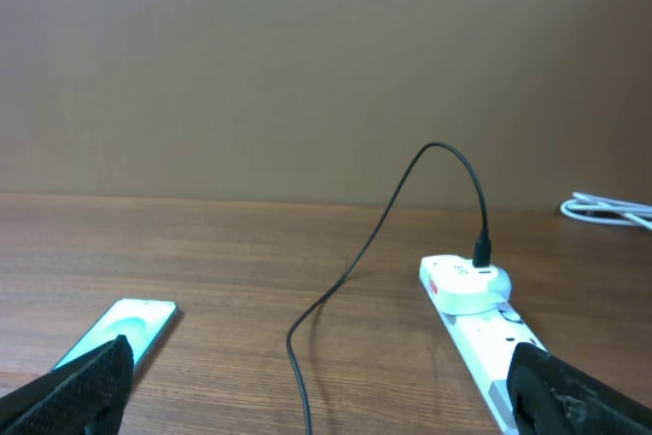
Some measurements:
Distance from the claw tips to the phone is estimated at 33 centimetres.
